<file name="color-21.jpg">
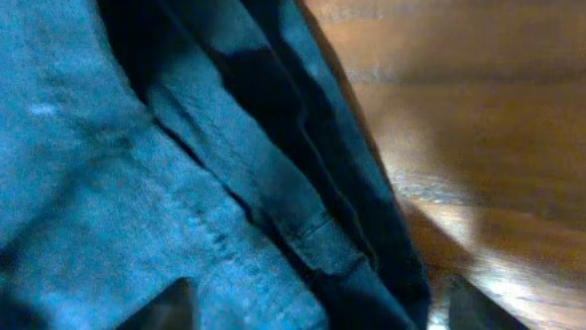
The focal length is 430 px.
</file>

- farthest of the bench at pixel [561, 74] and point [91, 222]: Point [91, 222]
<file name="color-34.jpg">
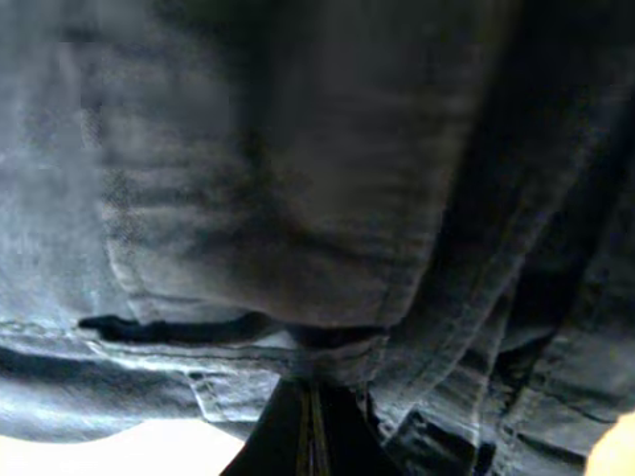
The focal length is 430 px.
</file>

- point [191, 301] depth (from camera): 0.10 m
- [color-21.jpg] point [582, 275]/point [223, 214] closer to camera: Point [582, 275]
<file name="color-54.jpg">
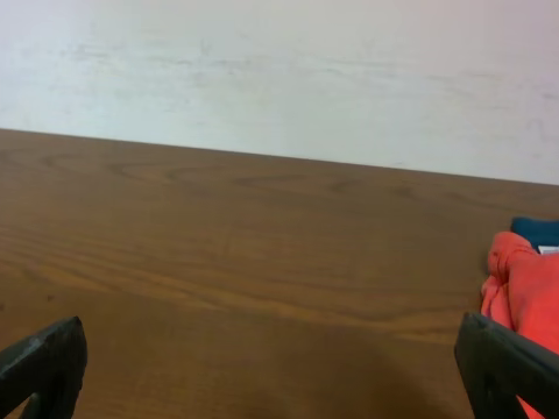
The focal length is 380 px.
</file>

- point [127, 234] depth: 0.41 m
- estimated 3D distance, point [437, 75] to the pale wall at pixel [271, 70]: 0.23 m
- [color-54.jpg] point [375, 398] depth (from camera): 0.26 m
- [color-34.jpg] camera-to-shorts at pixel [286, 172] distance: 0.08 m
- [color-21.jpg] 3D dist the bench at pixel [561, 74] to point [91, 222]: 0.14 m
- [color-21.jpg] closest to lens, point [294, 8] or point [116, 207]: Point [294, 8]
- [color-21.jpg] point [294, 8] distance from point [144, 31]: 0.04 m
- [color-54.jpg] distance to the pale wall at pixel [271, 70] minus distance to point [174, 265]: 0.17 m
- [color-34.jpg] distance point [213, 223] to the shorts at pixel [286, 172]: 0.02 m
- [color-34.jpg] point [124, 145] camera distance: 0.08 m
